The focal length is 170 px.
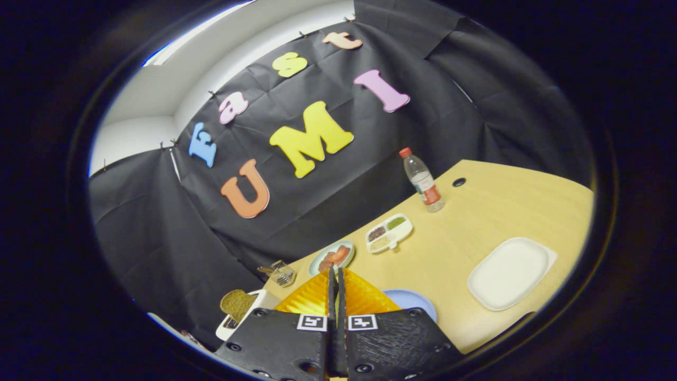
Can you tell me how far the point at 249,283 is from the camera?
79.5 cm

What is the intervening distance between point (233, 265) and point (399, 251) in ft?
3.19

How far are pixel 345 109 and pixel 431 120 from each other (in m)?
0.46

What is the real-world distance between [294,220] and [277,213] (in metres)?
0.11

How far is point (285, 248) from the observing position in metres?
0.90

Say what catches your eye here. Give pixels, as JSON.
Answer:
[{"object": "toaster", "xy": [237, 320]}, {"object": "white tray", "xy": [510, 272]}]

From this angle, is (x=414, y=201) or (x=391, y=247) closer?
(x=391, y=247)

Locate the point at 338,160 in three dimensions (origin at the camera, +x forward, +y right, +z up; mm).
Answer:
(827, -24, 186)

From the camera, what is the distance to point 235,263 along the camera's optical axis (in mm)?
819

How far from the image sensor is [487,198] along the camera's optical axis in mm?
343

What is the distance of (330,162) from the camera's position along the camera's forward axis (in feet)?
2.73

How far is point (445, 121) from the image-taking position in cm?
71.8

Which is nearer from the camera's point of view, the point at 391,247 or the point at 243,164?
the point at 391,247

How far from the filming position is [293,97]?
76.8 cm

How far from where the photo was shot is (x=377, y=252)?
49.5 cm

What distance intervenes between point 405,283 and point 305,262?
0.56 metres

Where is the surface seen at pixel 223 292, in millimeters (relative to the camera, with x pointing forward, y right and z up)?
(614, -689, -656)

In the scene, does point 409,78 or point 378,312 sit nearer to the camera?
point 378,312
